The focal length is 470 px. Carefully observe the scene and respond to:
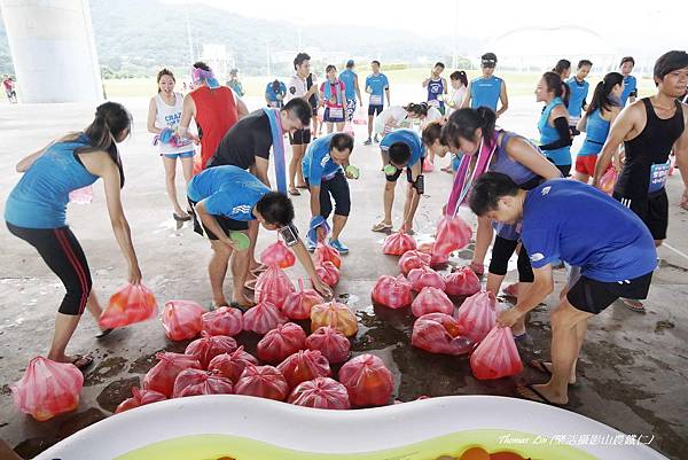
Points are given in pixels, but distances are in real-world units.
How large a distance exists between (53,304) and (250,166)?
1774 mm

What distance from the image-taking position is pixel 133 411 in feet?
5.98

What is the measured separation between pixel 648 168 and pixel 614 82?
1703mm

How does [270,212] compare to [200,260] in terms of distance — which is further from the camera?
[200,260]

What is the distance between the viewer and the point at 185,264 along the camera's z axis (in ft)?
13.6

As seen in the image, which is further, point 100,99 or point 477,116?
point 100,99

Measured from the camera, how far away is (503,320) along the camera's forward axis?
233 cm

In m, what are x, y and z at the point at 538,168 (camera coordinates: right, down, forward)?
(1.06, -0.34, 2.55)

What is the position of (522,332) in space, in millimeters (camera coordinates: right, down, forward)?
(1133, 649, 2979)

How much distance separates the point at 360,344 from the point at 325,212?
5.38 feet

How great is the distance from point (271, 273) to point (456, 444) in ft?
5.93

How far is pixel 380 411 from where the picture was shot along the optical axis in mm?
1905

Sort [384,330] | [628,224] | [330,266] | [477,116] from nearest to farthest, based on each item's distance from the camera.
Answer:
1. [628,224]
2. [477,116]
3. [384,330]
4. [330,266]

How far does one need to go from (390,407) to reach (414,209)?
3025mm

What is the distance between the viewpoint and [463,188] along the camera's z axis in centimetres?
311

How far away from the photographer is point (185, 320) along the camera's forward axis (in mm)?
2973

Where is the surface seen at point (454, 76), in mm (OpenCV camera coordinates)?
(1842, -2558, 7801)

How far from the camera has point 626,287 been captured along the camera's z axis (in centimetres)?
207

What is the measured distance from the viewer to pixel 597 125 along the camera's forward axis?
4.62 metres

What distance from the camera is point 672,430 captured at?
2240 millimetres

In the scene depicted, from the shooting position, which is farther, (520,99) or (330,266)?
(520,99)

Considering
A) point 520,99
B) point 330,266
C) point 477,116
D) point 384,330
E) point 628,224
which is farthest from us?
point 520,99

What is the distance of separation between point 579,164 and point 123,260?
15.2 feet
